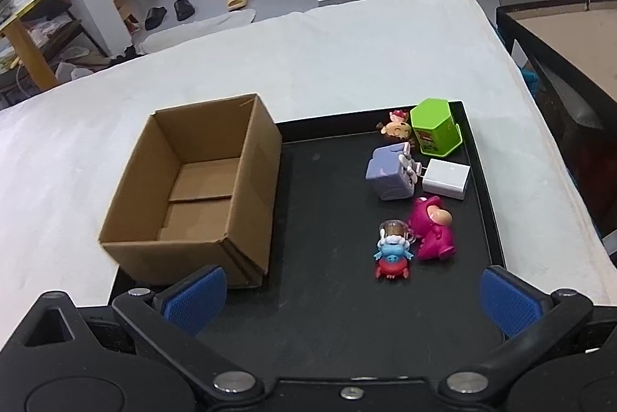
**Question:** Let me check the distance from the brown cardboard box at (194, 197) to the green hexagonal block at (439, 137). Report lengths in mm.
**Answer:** 297 mm

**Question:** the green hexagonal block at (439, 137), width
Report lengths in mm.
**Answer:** 45 mm

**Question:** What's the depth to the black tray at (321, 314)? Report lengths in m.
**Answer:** 0.353 m

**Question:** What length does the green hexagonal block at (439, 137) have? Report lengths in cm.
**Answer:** 6.8 cm

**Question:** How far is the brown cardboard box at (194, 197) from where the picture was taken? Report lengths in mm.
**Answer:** 457 mm

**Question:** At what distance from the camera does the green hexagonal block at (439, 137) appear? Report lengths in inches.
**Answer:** 16.7 in

